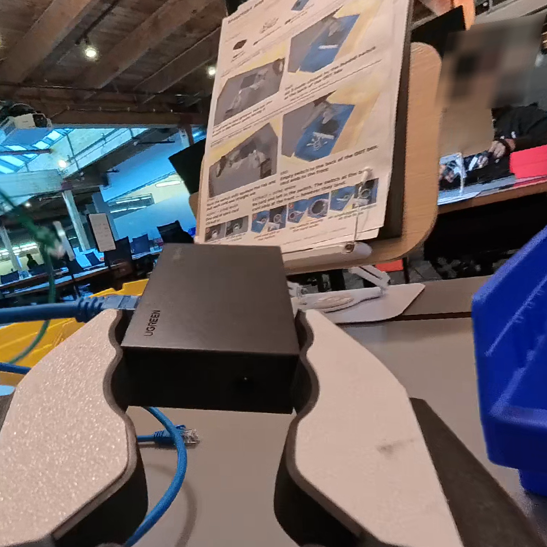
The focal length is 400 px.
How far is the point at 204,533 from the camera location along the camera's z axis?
0.201 m

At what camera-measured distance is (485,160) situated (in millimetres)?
2014

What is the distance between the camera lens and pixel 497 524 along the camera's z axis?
2.56 inches

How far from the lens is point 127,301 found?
138 mm

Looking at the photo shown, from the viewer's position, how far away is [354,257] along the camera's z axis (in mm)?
459

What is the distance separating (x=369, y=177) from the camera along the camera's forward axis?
0.481 m

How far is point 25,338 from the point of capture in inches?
21.75

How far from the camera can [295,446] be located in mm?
75

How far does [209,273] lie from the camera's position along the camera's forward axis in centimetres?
14.5
